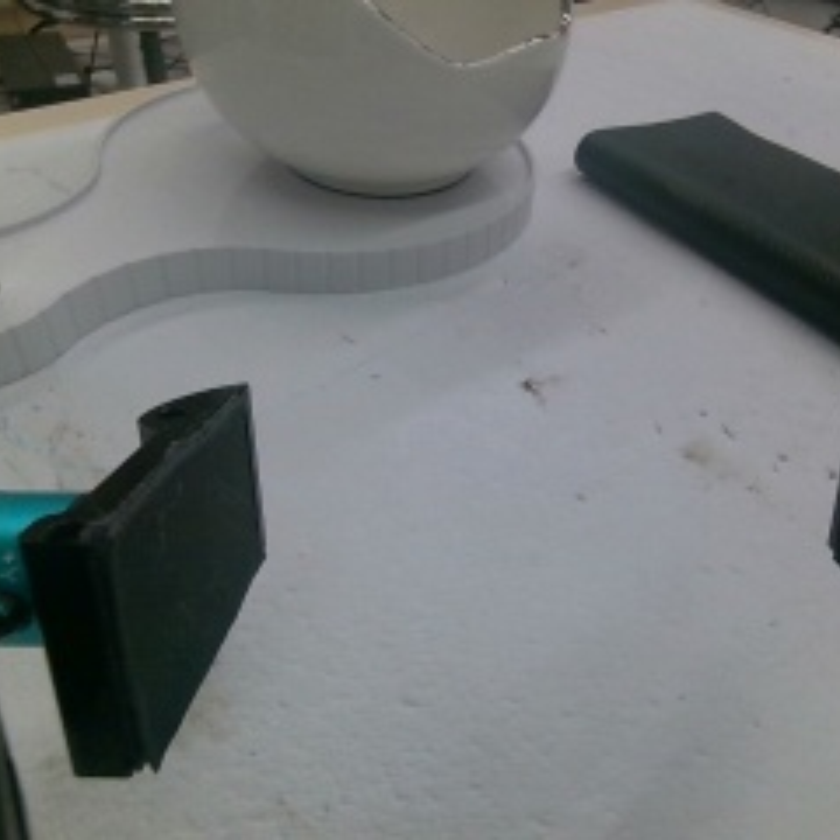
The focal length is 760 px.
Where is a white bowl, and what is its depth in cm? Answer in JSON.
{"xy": [379, 92], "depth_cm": 22.8}
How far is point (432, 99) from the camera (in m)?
0.23
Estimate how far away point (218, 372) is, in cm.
21.7
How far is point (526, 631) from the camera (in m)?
0.17
